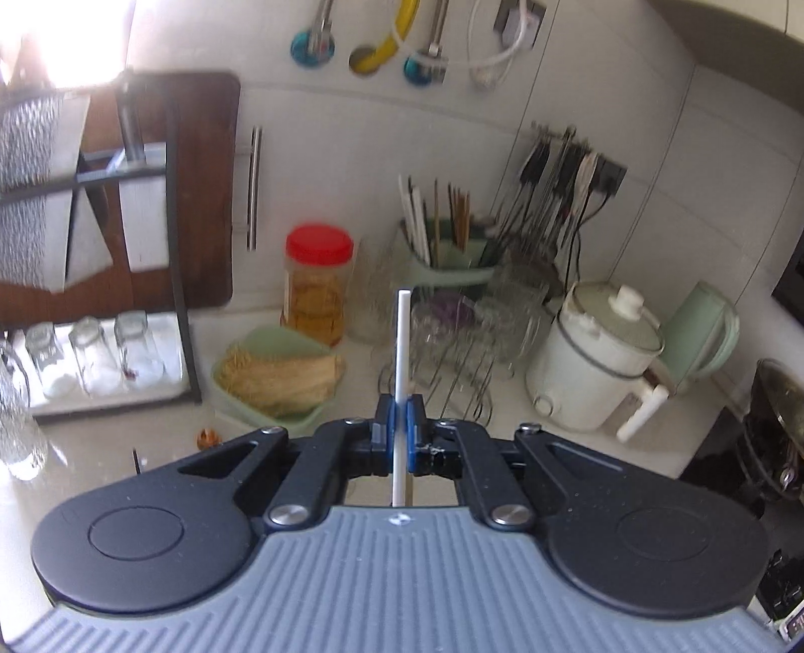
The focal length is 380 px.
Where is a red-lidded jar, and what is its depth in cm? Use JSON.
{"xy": [316, 250], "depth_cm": 45.7}
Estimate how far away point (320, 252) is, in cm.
45.9
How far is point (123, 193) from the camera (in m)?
0.244
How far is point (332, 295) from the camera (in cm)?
50.7
